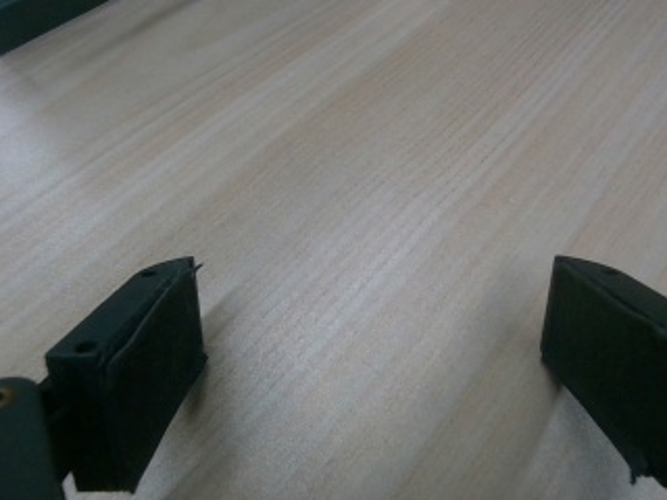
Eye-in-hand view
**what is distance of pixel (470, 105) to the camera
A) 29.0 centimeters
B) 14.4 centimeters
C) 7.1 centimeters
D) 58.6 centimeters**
B

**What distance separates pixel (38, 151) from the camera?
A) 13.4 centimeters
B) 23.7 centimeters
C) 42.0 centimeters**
A

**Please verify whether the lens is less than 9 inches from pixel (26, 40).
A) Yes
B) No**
A

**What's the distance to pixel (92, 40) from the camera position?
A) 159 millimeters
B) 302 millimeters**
A

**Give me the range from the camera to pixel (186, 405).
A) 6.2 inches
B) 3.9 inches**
B

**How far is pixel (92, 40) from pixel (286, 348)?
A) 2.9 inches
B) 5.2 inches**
B

